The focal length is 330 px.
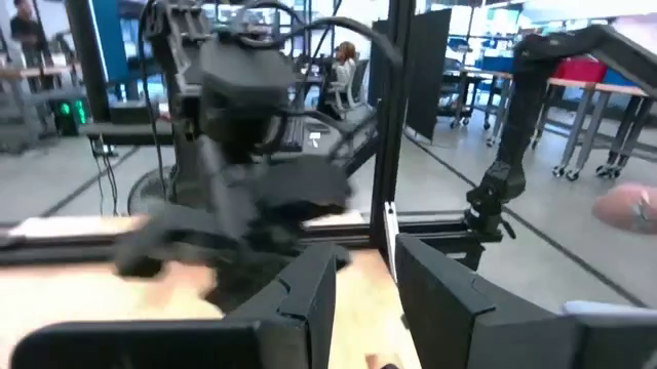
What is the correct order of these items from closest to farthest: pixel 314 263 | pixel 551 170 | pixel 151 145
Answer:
pixel 314 263, pixel 151 145, pixel 551 170

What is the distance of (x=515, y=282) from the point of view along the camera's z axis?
1940 mm

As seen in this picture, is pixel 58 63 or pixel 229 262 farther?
pixel 58 63

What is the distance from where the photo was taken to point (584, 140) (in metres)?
3.424

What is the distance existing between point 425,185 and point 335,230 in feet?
9.060

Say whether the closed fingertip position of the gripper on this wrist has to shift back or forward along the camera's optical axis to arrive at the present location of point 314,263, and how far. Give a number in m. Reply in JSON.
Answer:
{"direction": "back", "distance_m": 0.027}

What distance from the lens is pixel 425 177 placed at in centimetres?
350.0

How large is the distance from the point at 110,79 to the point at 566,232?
293.7 cm

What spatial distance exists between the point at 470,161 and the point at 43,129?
5247 millimetres

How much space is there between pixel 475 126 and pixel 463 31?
1.512 metres

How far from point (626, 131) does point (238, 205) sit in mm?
4409

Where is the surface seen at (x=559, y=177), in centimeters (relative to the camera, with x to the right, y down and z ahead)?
(250.1, -10.7, 359.5)

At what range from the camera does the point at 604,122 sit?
12.409ft

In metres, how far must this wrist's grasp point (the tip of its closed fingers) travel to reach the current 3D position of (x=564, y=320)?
0.074

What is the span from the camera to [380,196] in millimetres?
639

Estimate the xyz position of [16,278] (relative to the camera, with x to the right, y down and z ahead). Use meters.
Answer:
(-0.524, 0.152, 0.549)

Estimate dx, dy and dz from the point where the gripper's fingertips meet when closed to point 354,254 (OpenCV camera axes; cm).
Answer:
(3.7, 11.4, 54.9)

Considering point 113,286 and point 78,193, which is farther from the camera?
point 78,193

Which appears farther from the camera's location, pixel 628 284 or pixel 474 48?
pixel 474 48

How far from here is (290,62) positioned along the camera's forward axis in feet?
0.803

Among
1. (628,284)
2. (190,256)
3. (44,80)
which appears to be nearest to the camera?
(190,256)

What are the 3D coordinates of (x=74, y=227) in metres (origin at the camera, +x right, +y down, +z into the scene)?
(-0.542, 0.084, 0.695)

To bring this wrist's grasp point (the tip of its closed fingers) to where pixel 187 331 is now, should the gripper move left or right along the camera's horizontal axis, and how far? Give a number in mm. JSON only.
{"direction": "left", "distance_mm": 26}

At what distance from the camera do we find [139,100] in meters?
0.995

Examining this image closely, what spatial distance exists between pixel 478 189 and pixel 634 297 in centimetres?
188.4

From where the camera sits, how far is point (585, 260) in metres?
2.144

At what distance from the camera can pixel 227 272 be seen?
8.18 inches
